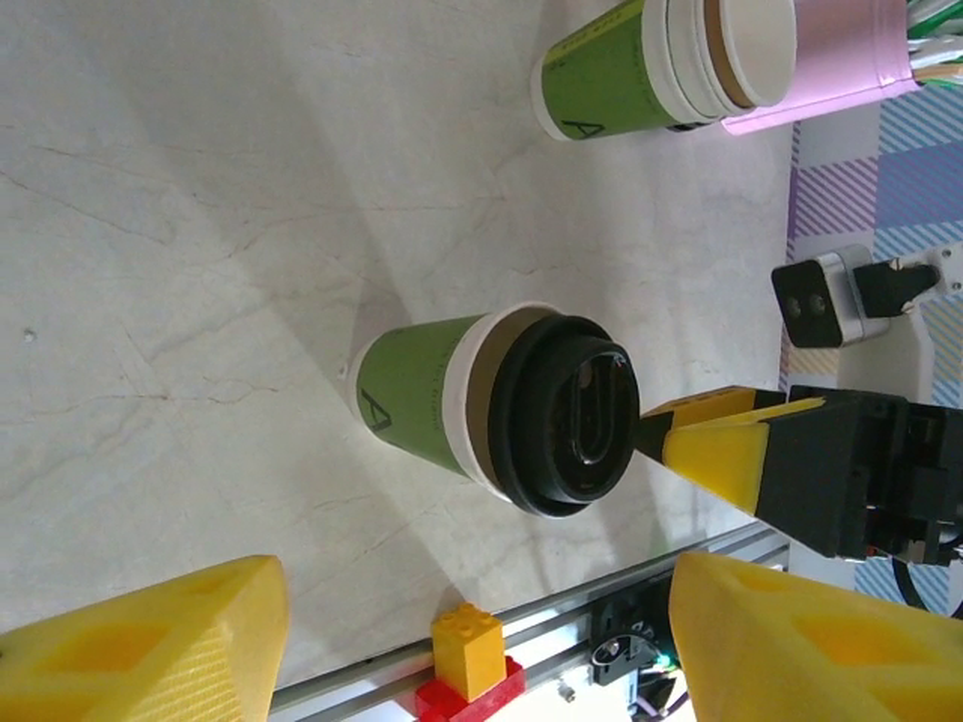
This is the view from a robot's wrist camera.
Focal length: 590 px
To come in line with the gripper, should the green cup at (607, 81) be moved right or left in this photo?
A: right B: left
B
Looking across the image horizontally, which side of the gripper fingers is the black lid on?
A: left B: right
B
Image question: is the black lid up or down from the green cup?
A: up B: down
B
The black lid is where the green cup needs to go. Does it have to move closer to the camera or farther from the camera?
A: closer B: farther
A
